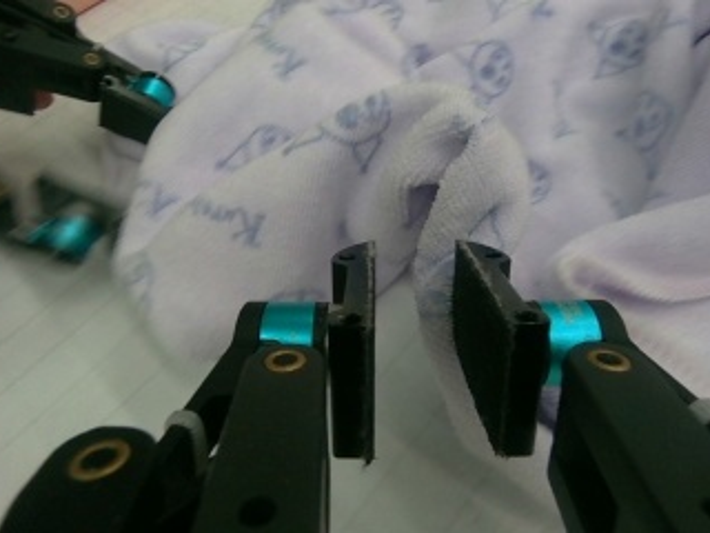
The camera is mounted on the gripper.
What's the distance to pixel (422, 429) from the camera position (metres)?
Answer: Roughly 0.134 m
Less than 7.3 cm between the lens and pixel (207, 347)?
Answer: No
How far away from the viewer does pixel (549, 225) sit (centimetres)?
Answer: Roughly 15.3 cm
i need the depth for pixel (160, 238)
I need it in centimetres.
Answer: Roughly 15.6 cm
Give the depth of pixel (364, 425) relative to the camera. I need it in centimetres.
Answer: Roughly 8.1 cm
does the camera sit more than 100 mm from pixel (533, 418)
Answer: No
